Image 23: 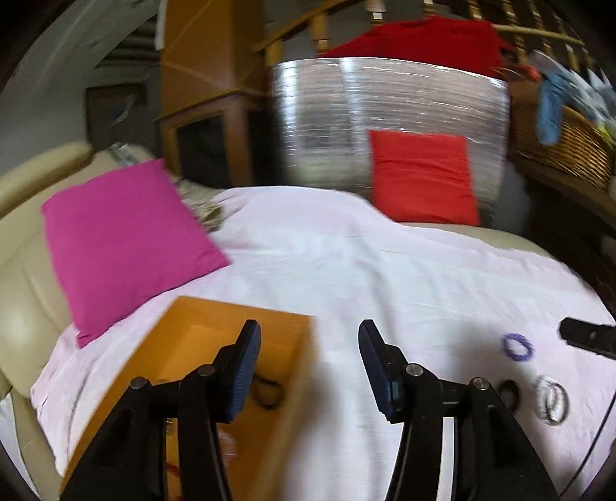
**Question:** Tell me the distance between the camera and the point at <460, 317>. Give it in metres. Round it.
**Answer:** Looking through the camera, the point at <460, 317> is about 0.29 meters away.

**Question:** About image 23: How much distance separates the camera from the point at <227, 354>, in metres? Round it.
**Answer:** The camera is separated from the point at <227, 354> by 0.09 meters.

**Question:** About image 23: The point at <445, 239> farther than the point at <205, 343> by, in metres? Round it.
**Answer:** The depth offset of the point at <445, 239> relative to the point at <205, 343> is 0.22 meters.

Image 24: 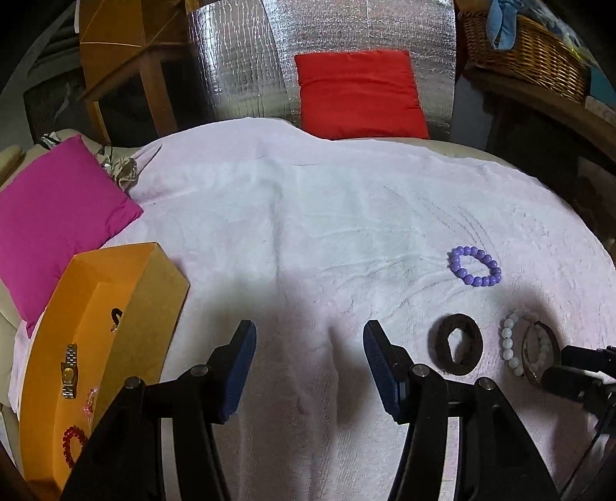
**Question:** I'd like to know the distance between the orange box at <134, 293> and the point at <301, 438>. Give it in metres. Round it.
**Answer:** Measured point to point, the orange box at <134, 293> and the point at <301, 438> are 0.16 meters apart.

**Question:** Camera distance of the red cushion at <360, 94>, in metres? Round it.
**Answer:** The z-distance from the camera to the red cushion at <360, 94> is 0.57 meters.

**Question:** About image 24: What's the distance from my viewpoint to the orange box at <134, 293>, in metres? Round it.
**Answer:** Seen from the camera, the orange box at <134, 293> lies at a depth of 0.14 meters.

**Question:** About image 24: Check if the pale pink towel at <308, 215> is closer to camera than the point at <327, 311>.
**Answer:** No

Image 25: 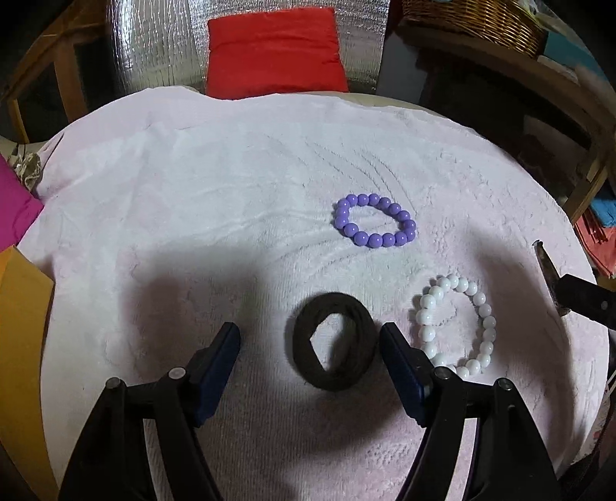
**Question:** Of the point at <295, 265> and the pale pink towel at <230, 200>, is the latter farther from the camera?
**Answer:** Yes

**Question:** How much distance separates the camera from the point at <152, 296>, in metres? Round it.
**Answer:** The distance from the camera to the point at <152, 296> comes out to 0.13 meters.

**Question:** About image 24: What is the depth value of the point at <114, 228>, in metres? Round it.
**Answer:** The point at <114, 228> has a depth from the camera of 0.35 meters.

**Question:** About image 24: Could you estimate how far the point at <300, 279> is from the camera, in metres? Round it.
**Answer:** The camera depth at the point at <300, 279> is 0.21 meters.

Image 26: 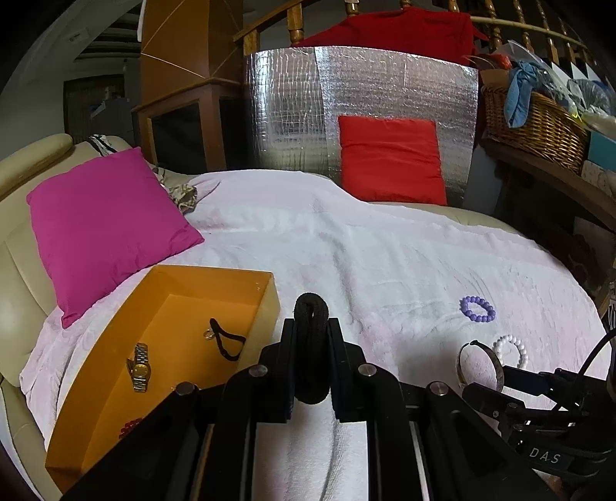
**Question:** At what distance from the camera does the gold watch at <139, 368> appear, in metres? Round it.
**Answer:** Along the camera's viewing axis, the gold watch at <139, 368> is 0.22 meters out.

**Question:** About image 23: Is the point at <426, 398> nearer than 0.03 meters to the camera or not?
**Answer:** No

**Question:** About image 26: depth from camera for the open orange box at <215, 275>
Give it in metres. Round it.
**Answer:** The open orange box at <215, 275> lies at roughly 0.29 meters from the camera.

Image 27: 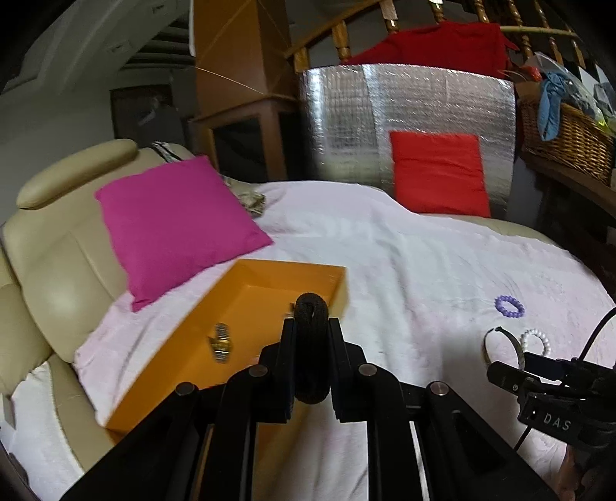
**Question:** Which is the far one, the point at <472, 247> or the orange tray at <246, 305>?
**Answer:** Comparing the point at <472, 247> with the orange tray at <246, 305>, the object at greater depth is the point at <472, 247>.

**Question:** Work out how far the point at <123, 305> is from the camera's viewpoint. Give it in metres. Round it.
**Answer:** The picture puts the point at <123, 305> at a depth of 0.43 meters.

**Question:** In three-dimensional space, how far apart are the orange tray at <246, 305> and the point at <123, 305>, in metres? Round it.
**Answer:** Taking depth into account, the orange tray at <246, 305> and the point at <123, 305> are 0.34 meters apart.

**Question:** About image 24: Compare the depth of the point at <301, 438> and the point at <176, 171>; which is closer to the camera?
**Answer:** Looking at the point at <301, 438> and the point at <176, 171>, what sits nearer the lens is the point at <301, 438>.

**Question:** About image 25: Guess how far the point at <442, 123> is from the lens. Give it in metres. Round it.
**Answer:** The picture puts the point at <442, 123> at a depth of 0.33 meters.

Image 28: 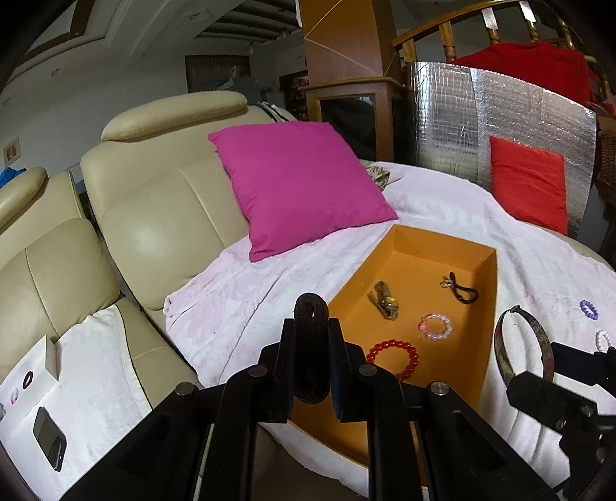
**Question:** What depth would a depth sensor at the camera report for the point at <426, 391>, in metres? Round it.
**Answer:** From where the picture was taken, the point at <426, 391> is about 0.07 meters away.

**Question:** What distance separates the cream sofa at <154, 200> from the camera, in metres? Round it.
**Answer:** From where the picture was taken, the cream sofa at <154, 200> is about 0.44 meters away.

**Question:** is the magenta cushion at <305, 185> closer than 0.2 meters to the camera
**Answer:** No

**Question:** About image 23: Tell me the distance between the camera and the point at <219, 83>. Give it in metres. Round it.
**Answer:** Along the camera's viewing axis, the point at <219, 83> is 0.64 meters out.

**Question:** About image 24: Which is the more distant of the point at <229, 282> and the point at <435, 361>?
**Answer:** As for the point at <229, 282> and the point at <435, 361>, the farther away is the point at <229, 282>.

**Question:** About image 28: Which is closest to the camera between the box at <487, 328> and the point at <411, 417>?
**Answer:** Of the box at <487, 328> and the point at <411, 417>, the shallower in depth is the point at <411, 417>.

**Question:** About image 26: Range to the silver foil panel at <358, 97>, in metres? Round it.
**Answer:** The camera sees the silver foil panel at <358, 97> at a depth of 0.77 meters.

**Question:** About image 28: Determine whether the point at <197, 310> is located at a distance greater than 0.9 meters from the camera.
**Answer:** No

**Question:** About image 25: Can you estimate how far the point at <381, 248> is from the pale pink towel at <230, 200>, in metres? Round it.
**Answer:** The straight-line distance between the pale pink towel at <230, 200> and the point at <381, 248> is 0.12 meters.

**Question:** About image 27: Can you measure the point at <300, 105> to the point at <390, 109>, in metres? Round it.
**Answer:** A straight line from the point at <300, 105> to the point at <390, 109> would be 0.43 meters long.

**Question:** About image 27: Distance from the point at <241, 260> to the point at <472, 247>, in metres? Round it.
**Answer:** The straight-line distance between the point at <472, 247> and the point at <241, 260> is 0.51 meters.

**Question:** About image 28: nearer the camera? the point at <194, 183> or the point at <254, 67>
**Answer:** When the point at <194, 183> and the point at <254, 67> are compared by distance to the camera, the closer is the point at <194, 183>.

